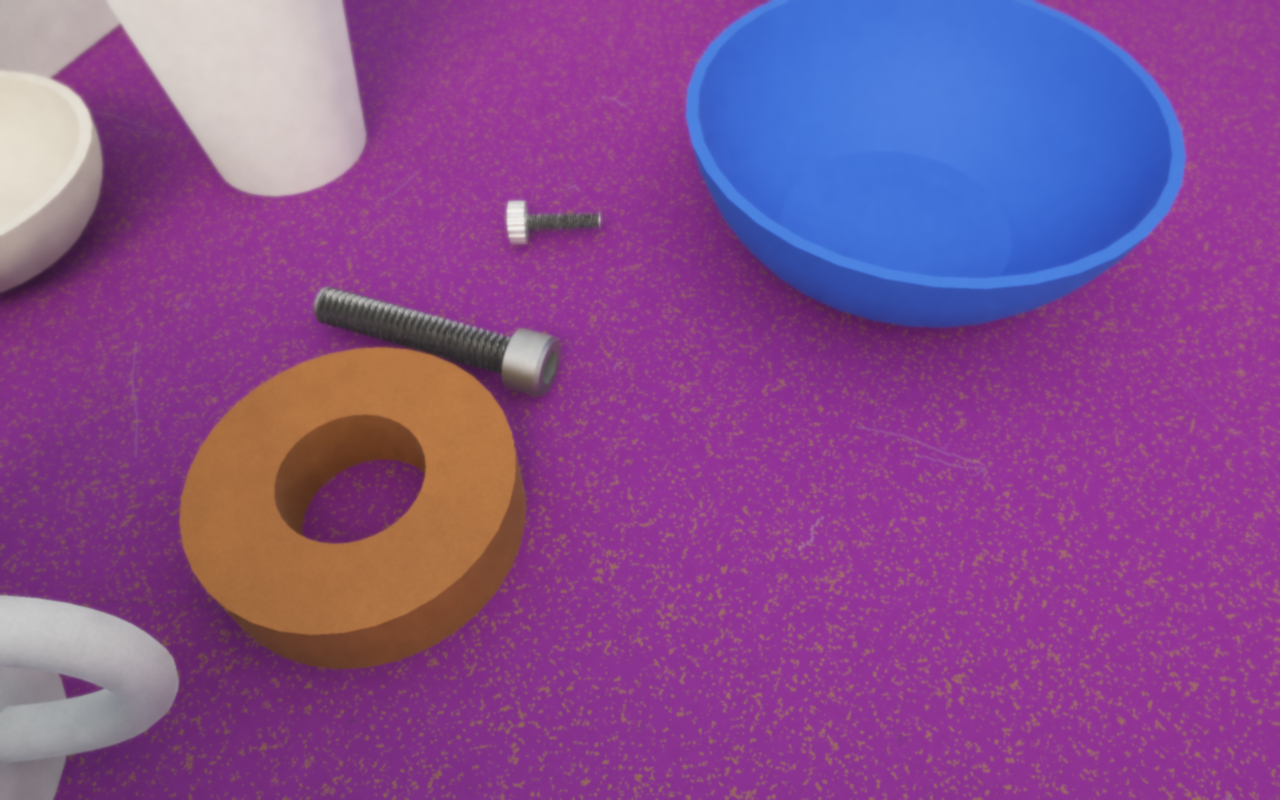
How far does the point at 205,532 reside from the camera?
0.191 m

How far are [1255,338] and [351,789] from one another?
0.791 ft

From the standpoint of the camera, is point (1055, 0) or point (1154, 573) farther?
point (1055, 0)

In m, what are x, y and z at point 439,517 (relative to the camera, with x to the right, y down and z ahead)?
(-0.041, 0.024, 0.192)

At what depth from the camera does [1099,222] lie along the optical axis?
234mm

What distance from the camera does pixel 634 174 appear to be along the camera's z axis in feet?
0.921

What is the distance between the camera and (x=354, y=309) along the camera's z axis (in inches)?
9.25

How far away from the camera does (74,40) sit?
31.7 centimetres

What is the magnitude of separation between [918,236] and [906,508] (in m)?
0.085

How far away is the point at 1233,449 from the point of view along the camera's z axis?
22.0 centimetres

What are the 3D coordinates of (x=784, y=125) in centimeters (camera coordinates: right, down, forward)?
(4.2, -8.0, 27.0)

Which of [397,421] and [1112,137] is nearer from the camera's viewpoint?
[397,421]

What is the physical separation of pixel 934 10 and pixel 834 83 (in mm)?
33

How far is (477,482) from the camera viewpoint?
196 millimetres

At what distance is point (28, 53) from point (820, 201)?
261mm

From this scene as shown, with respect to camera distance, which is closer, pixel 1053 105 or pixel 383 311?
pixel 383 311

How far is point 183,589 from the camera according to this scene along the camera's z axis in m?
0.204
